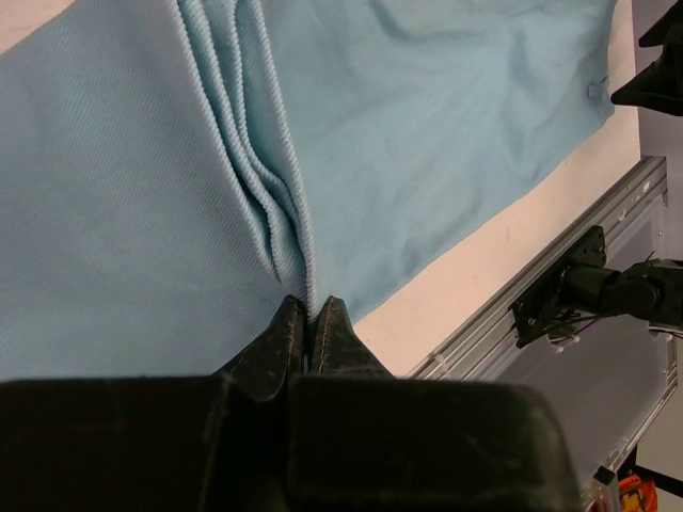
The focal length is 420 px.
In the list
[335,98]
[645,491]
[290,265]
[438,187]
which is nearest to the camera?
[290,265]

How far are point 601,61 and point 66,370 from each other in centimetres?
60.4

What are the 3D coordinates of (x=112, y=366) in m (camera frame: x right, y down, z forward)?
(-0.145, 0.070, 0.273)

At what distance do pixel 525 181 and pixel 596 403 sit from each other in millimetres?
504

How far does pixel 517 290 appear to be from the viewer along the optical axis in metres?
0.526

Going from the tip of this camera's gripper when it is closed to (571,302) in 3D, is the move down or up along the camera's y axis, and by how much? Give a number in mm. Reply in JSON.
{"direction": "down", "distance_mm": 39}

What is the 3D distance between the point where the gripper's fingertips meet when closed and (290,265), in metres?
0.020

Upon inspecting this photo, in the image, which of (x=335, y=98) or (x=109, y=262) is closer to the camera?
(x=109, y=262)

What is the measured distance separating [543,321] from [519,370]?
75 mm

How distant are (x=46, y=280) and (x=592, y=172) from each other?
0.624 meters

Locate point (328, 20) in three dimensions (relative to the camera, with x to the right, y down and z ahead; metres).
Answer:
(-0.004, -0.182, 0.315)

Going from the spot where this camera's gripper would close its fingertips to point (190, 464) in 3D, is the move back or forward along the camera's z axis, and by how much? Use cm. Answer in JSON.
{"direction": "back", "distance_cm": 11.1}

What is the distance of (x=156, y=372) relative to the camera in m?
0.283

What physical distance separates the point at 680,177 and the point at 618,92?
299 mm

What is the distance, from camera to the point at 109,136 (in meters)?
0.227

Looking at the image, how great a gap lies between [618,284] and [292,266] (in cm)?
48.6

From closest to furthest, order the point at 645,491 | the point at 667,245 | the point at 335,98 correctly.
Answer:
the point at 335,98
the point at 667,245
the point at 645,491

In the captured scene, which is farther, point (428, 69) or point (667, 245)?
point (667, 245)

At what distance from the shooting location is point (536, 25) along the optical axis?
422 mm

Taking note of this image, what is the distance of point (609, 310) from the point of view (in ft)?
1.649

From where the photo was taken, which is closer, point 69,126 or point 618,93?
point 69,126

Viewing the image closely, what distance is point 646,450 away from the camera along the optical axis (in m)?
1.721

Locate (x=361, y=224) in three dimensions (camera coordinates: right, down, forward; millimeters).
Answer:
(25, -31, 371)

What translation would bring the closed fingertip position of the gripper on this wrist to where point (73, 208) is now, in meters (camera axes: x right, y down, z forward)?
(-0.143, -0.046, 0.087)

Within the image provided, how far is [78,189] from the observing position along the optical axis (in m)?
0.234

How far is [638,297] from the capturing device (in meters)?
0.470

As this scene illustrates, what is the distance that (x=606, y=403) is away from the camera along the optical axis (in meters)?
0.750
